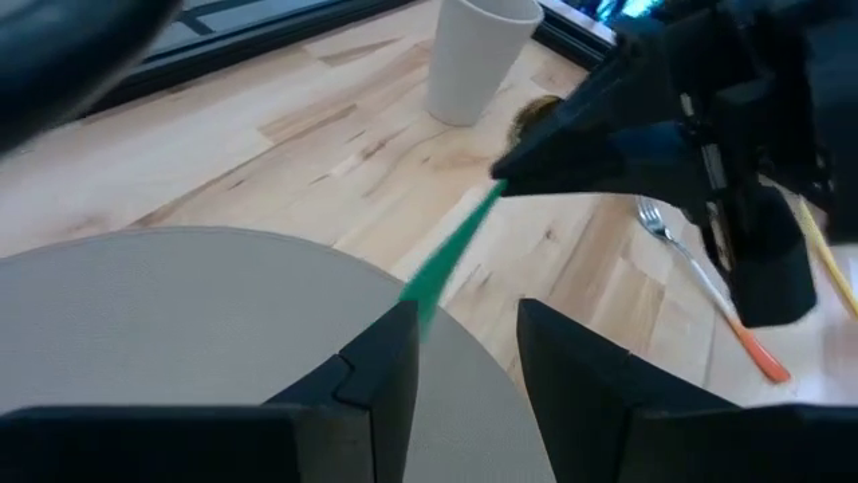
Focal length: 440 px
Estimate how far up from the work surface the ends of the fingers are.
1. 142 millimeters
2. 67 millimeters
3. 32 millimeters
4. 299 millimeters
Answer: 1
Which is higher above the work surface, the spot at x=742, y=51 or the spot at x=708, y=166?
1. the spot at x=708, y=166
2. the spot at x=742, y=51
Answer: 2
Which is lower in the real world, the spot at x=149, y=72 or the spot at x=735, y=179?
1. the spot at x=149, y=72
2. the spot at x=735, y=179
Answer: 1
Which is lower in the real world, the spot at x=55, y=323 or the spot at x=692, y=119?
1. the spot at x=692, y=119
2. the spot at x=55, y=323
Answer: 2
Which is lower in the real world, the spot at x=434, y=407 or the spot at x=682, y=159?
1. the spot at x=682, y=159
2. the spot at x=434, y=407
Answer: 2
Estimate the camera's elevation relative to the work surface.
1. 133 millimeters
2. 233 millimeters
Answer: 2
